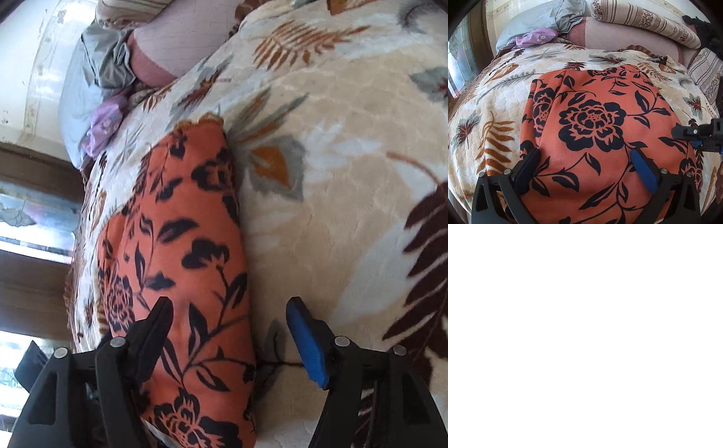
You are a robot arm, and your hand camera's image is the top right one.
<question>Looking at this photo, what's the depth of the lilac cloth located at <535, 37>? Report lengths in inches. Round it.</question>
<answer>approx. 14 in</answer>
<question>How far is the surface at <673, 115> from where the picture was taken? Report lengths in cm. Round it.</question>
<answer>approx. 12 cm</answer>
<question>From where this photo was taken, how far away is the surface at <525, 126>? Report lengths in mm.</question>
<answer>approx. 112 mm</answer>
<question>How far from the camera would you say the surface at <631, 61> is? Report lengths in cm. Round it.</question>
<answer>approx. 35 cm</answer>
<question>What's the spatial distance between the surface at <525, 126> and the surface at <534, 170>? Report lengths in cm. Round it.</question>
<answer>approx. 6 cm</answer>
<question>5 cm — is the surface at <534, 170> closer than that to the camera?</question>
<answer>no</answer>
